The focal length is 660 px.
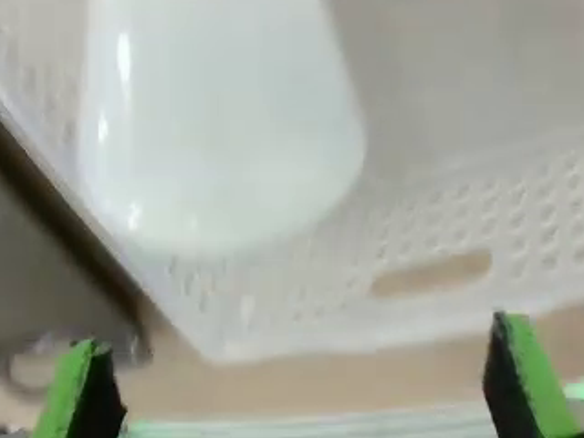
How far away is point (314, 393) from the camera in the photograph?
0.438 meters

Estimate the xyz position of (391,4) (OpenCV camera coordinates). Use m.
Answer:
(0.038, -0.082, 0.243)

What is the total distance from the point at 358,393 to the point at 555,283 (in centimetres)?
21.6

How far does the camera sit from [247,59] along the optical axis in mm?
275

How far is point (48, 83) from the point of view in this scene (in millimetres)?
245

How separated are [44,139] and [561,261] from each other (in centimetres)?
20.7

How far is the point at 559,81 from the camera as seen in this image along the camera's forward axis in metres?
0.246

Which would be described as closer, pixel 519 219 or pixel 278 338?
pixel 519 219

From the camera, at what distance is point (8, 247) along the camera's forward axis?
40.4cm

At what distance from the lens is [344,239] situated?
1.008 ft

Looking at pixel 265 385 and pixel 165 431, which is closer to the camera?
pixel 265 385

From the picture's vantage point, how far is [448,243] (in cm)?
27.5

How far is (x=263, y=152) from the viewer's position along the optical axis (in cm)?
30.3

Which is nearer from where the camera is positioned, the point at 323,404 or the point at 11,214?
the point at 11,214

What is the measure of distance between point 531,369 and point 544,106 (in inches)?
6.73

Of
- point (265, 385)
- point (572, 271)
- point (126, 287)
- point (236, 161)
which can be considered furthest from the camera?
point (265, 385)

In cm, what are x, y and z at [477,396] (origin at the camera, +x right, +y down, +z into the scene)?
(11.9, 11.5, 40.5)

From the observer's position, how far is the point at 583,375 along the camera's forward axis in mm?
368

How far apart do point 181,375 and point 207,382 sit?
0.020 m

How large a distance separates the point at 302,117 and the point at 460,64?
74mm

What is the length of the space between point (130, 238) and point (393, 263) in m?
0.113

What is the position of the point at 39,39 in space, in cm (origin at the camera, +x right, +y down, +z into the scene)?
(-10.0, -7.1, 24.2)

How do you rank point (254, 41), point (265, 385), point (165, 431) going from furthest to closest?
1. point (165, 431)
2. point (265, 385)
3. point (254, 41)
